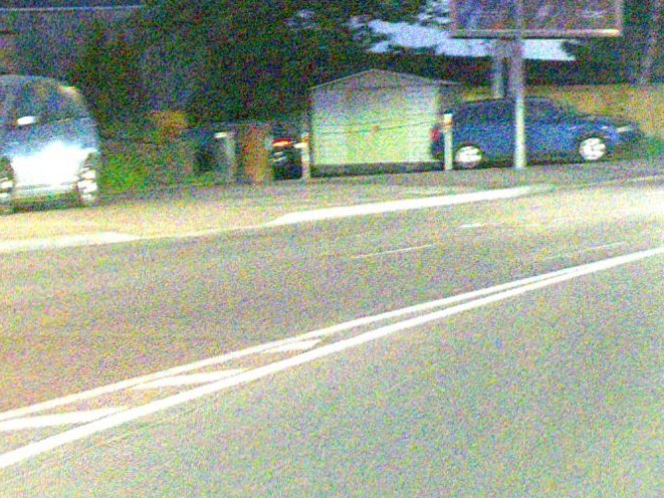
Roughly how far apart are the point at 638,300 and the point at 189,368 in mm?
5699

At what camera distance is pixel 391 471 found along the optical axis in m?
12.8

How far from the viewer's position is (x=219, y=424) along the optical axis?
14395 mm

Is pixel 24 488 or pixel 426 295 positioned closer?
pixel 24 488

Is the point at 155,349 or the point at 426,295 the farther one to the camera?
the point at 426,295

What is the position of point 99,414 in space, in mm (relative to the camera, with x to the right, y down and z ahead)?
(-1014, 716, 14935)

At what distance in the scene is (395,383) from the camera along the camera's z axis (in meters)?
16.4

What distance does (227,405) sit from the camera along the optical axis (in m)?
15.3

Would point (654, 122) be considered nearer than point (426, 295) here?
No

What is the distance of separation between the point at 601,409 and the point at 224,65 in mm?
62078

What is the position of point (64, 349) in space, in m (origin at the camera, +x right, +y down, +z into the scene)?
(-1.46, 0.54, 18.64)

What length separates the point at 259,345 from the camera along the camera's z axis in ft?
61.4

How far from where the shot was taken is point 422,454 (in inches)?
527

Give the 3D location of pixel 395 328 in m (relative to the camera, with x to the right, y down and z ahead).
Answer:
(0.37, 0.45, 19.84)

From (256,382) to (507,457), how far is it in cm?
336

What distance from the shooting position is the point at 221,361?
1775 centimetres

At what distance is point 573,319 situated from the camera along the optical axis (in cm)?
2035

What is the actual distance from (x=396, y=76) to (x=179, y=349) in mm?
55532

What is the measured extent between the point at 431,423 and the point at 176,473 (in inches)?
84.5

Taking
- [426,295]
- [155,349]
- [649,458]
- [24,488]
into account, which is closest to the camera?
[24,488]

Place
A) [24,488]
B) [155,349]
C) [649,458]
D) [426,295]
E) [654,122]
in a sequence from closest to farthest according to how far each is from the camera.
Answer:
[24,488] → [649,458] → [155,349] → [426,295] → [654,122]

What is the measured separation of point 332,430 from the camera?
47.0ft

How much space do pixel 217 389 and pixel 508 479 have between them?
354cm
